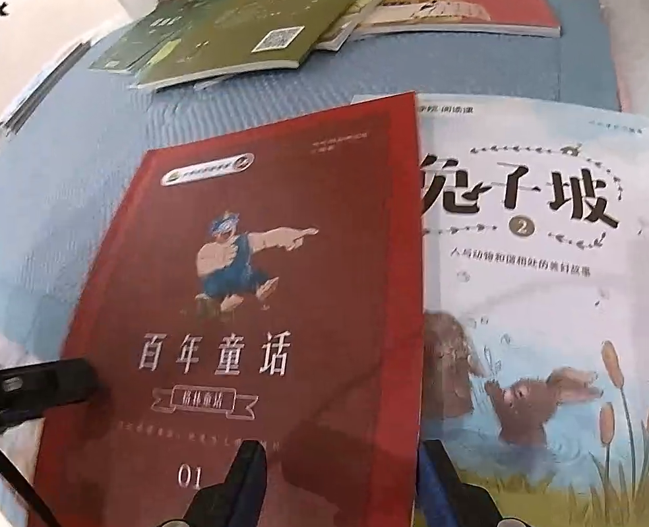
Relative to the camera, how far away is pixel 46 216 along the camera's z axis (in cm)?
29.1

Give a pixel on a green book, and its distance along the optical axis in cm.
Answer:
(251, 19), 30.6 cm

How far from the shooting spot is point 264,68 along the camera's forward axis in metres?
0.255

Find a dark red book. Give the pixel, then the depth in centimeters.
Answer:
(251, 310), 16.1 centimeters

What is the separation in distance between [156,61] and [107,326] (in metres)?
0.301

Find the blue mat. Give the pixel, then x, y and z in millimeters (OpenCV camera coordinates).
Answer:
(462,66), at (81, -124, 217)

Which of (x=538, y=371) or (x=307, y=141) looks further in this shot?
(x=307, y=141)

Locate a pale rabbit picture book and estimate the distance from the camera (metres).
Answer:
[548,291], 0.134 metres

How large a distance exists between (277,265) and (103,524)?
137 millimetres

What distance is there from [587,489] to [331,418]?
0.302ft

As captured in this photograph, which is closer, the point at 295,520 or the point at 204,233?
the point at 295,520

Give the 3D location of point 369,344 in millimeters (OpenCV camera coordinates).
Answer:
(16, 28, 138)

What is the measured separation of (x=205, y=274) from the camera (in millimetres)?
180

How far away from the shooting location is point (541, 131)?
173mm

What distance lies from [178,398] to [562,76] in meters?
0.266

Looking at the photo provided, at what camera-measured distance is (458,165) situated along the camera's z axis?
175 mm

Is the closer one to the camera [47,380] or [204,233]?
[47,380]

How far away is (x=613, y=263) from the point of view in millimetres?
131

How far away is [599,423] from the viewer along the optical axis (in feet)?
0.344

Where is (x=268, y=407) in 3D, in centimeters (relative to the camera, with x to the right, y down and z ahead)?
(-2.0, 5.1, 13.7)

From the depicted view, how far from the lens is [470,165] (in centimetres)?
17.3
